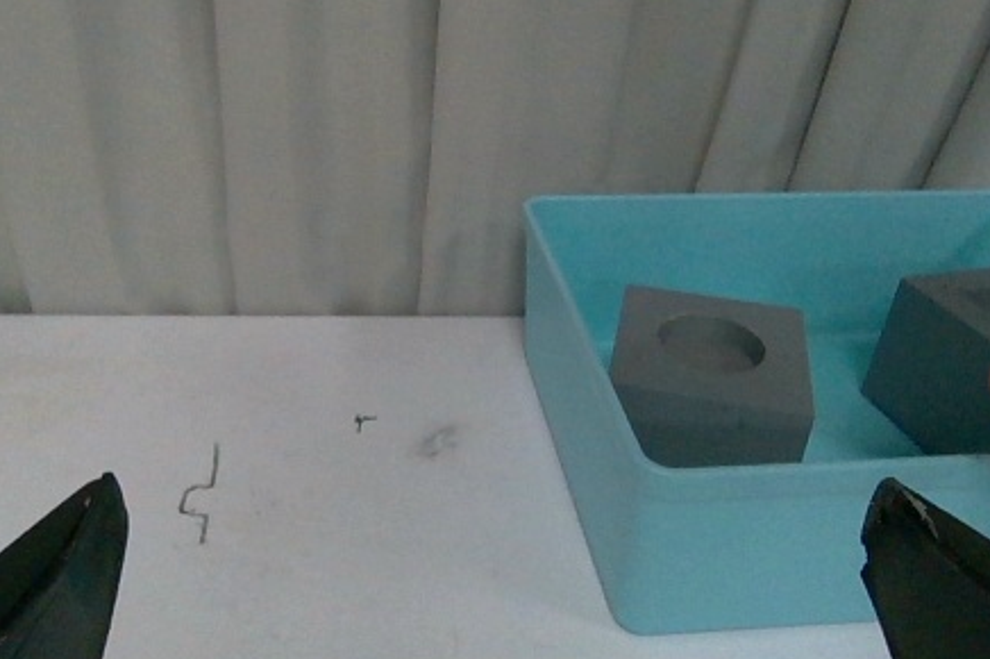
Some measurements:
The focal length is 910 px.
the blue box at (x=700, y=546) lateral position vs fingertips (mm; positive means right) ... +113
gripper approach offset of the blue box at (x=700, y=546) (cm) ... 18.3
